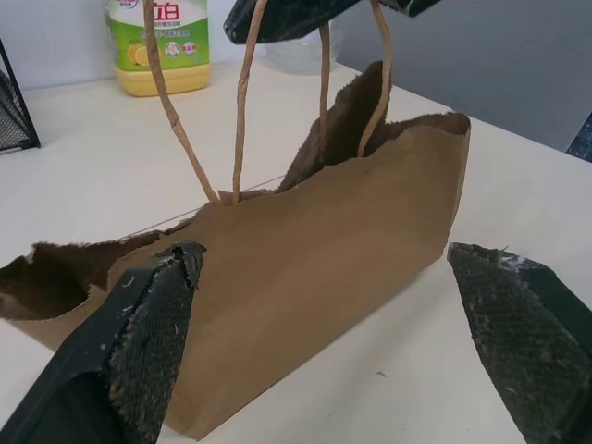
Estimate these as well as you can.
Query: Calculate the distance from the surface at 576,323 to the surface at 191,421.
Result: About 7.1 in
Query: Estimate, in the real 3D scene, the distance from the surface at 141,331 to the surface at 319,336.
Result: About 7.1 in
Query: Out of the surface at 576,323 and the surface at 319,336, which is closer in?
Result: The surface at 576,323
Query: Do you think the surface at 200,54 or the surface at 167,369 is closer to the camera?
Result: The surface at 167,369
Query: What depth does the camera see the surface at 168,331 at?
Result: About 3.1 in
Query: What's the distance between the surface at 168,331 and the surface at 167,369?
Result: About 0.3 in
